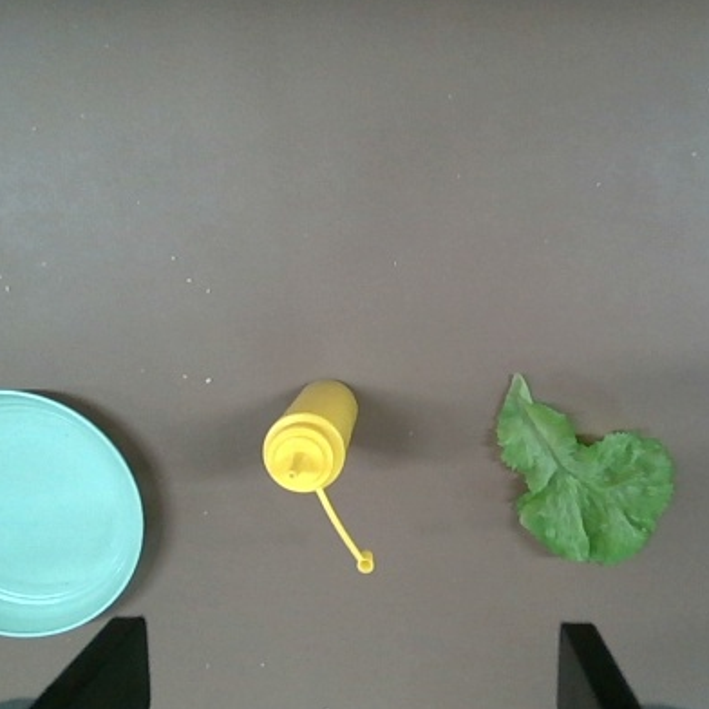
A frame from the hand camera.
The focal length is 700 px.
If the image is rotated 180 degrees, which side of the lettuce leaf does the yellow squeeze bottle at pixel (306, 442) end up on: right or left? right
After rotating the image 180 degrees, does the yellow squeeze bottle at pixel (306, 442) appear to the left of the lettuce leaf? no
